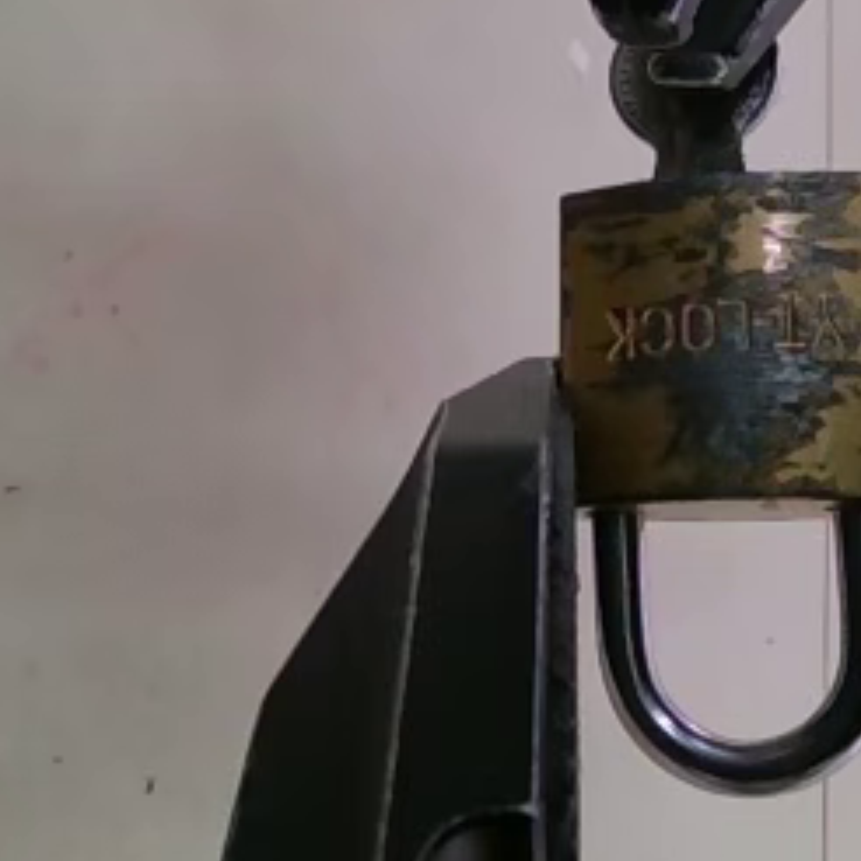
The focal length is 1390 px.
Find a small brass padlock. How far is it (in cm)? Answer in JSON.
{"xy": [726, 299], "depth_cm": 9.4}
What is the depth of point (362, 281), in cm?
20.7
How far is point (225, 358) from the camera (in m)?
0.185
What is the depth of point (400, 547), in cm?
7.4
